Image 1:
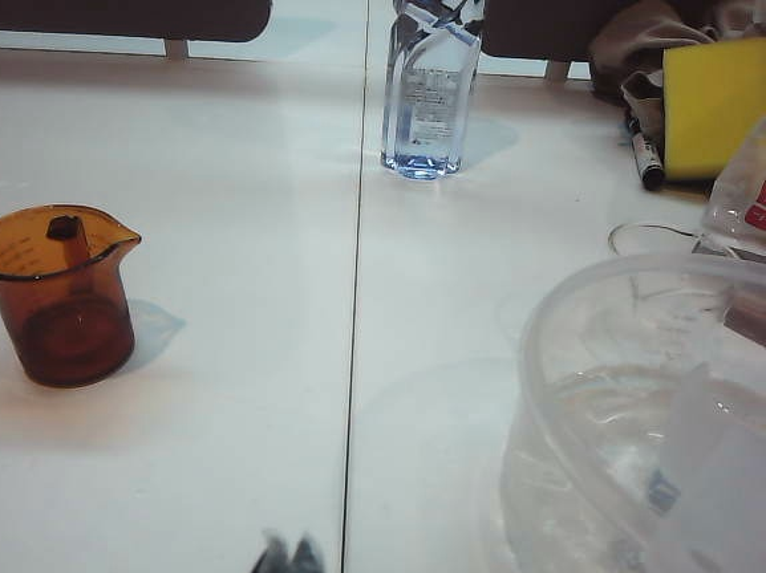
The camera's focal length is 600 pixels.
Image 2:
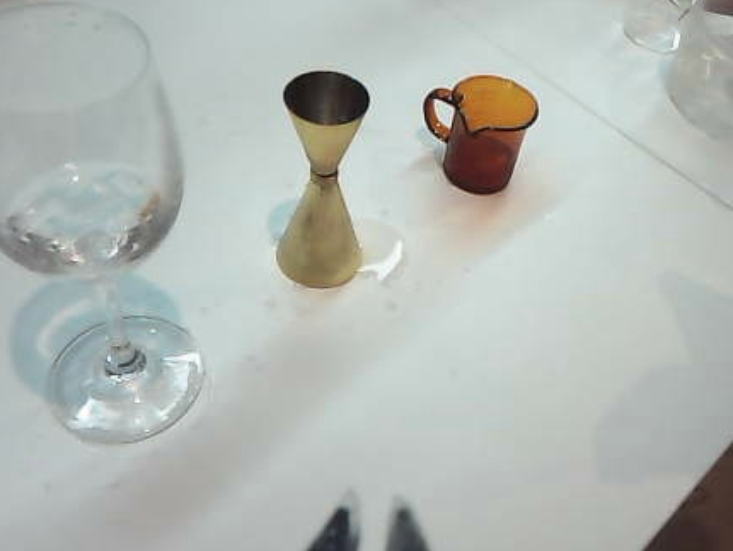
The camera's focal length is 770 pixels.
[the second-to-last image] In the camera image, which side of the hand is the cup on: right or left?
Left

